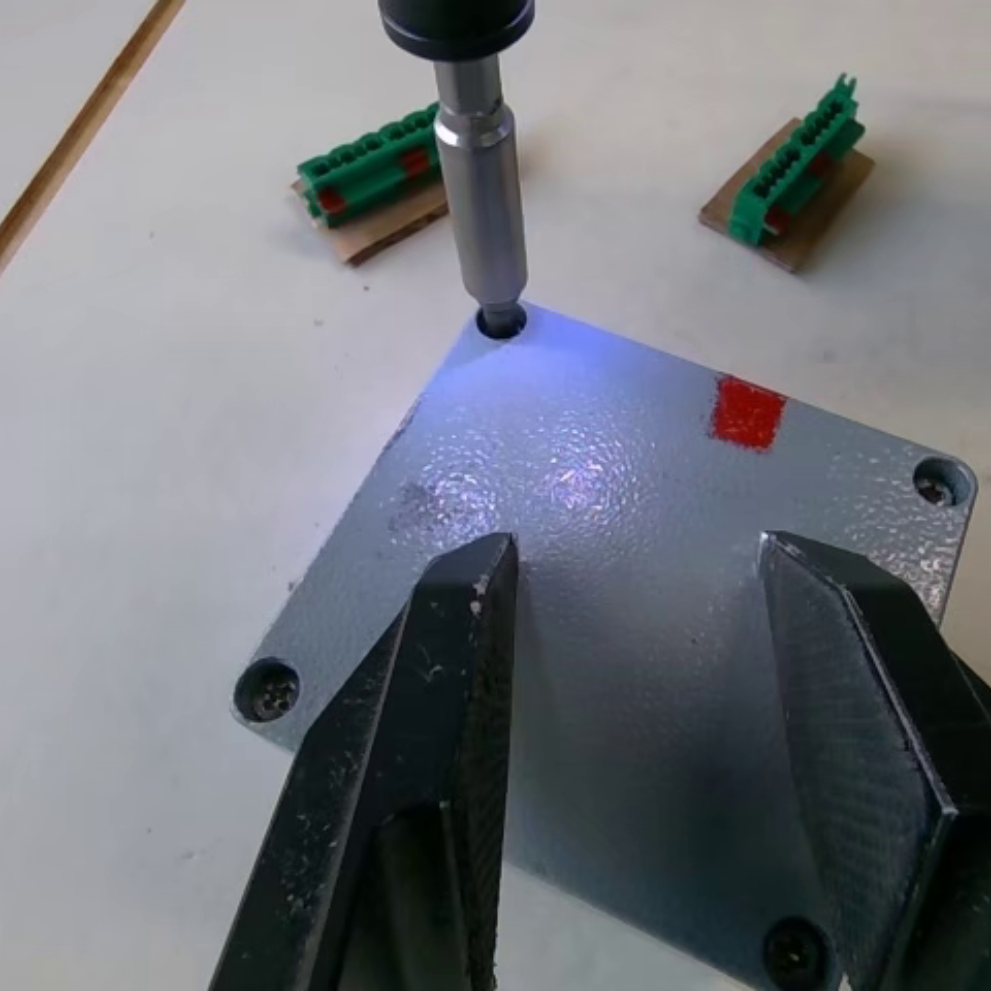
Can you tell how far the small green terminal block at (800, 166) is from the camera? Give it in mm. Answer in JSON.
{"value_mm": 184}
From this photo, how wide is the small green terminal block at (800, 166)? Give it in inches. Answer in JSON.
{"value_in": 0.5}
